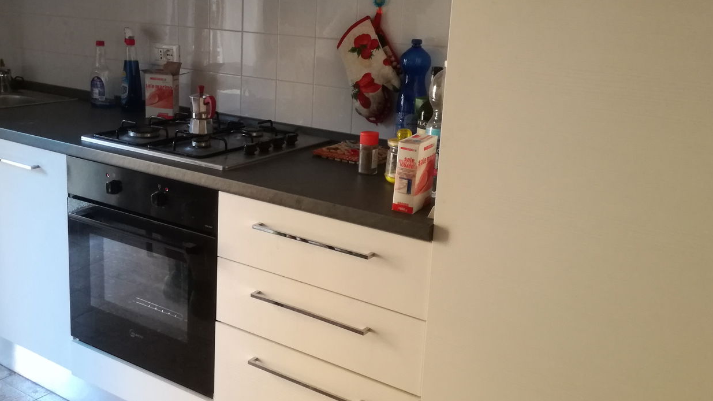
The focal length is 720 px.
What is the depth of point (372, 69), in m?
2.154
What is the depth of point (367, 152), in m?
1.856
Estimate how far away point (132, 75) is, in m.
2.696
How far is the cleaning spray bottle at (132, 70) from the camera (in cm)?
273.0
